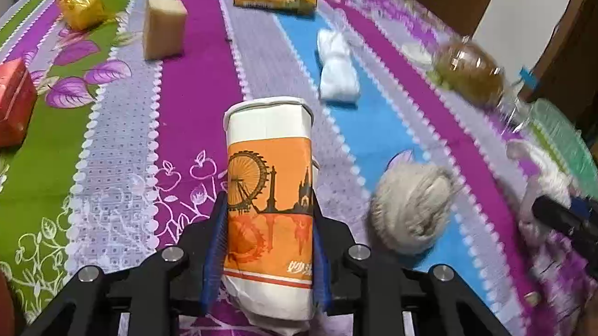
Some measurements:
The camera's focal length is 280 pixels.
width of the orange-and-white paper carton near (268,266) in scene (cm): 3.1
